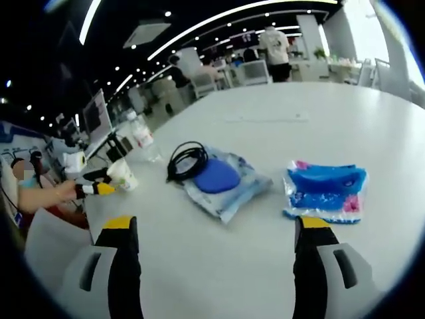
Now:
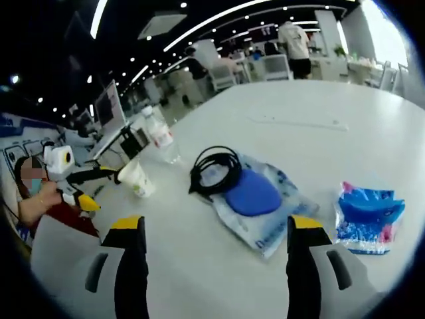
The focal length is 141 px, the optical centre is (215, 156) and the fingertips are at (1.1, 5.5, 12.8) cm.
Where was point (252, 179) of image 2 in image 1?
[216, 166]
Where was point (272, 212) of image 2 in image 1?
[232, 189]
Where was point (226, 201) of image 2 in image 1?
[195, 183]
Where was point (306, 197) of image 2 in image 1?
[261, 174]
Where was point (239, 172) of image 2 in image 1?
[206, 161]
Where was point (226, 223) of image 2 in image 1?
[193, 199]
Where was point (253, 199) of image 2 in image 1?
[216, 180]
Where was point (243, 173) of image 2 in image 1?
[209, 161]
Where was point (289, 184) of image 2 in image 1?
[247, 166]
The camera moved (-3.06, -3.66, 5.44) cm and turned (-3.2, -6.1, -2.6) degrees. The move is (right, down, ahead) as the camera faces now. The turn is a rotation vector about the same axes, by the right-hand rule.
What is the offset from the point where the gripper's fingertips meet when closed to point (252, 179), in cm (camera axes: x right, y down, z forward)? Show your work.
Match in image 1: (216, 166)
Lens distortion: small
Corrected for the turn = (216, 166) rotated by (3.2, 6.1, 2.6) degrees = (231, 159)
Parallax in x = 231 − 252 = -21 px
Pixels from centre = 231 − 215 = 16 px
Depth = (focal length × move right − pixels from centre × move ahead) / parallax = (141 × (-3.06) − 16 × 5.44) / (-21) = (-431.46 − 87.04) / (-21) = -518.5 / (-21) = 24.7 cm
Right of the camera = (x − centre x) × depth / focal length = (252 − 215) × 24.7 / 141 = 6.5 cm
Down from the camera = (y − centre y) × depth / focal length = (179 − 156) × 24.7 / 141 = 4.0 cm
From the fingertips = (right, down, depth) − fingertips = (6.5, 4.0, 24.7) − (1.1, 5.5, 12.8) = (5.4, -1.5, 11.9) cm
If I closed now, would that point be between the fingertips? no
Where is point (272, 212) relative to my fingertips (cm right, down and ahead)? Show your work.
Match in image 1: (232, 189)
Lens distortion: too large to triangulate
Depth by eye ≈ 18.2 cm
Right of the camera ≈ 8.4 cm
Down from the camera ≈ 8.1 cm
From the fingertips = (right, down, depth) − fingertips = (8.4, 8.1, 18.2) − (1.1, 5.5, 12.8) = (7.3, 2.6, 5.4) cm
If I closed now, would that point be between the fingertips? no
